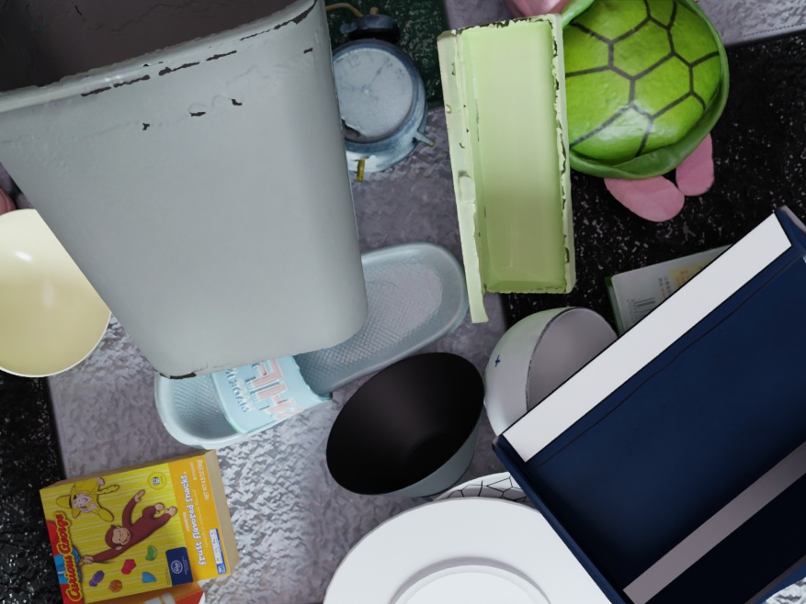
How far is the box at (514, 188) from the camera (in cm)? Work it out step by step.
Edges: (498, 23), (528, 293)
True size ≈ 18.1 cm
Size in the image = √((528 − 498)² + (293 − 23)²) = 272 px
Focal length ≈ 840 px
Depth = focal length × true size ÷ size in the image = 840 × 18.1 ÷ 272 = 55.9 cm
